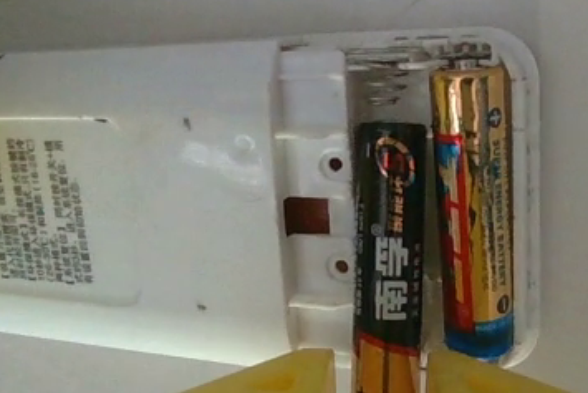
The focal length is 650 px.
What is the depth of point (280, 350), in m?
0.101
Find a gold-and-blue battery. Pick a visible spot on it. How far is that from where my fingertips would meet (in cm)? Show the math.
Where the fingertips would meet: pixel (382, 380), depth: about 9.4 cm
Gold-and-blue battery: pixel (477, 213), depth: about 9.0 cm
Forward = object depth - fingertip depth = 9.0 - 9.4 = -0.4 cm
Right of the fingertips: about 1.3 cm
Down from the fingertips: about -2.5 cm
Total distance = sqrt(forward^2 + right^2 + down^2) = sqrt((-0.4)^2 + 1.3^2 + (-2.5)^2) = 2.8 cm
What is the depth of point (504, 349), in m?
0.095
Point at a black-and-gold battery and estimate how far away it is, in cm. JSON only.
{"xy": [388, 247], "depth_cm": 9.3}
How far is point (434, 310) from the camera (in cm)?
9.9
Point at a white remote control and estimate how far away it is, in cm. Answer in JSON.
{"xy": [128, 213], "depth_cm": 10.3}
